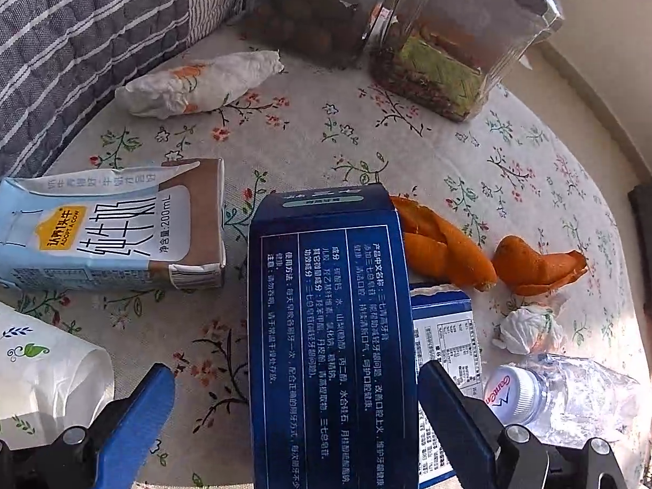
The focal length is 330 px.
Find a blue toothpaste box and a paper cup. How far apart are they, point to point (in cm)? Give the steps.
Blue toothpaste box: at (333, 396), depth ≈ 10.1 cm
Paper cup: at (57, 372), depth ≈ 8.4 cm
Offset across the image ≈ 9.1 cm
Depth offset = 10.1 - 8.4 = 1.7 cm
Straight-line distance = sqrt(offset across the image^2 + depth offset^2) = sqrt(9.1^2 + 1.7^2) = 9.3 cm
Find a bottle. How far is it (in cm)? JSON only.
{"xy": [523, 387], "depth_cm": 13.0}
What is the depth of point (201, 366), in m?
0.14
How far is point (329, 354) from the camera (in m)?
0.10
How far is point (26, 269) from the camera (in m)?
0.10
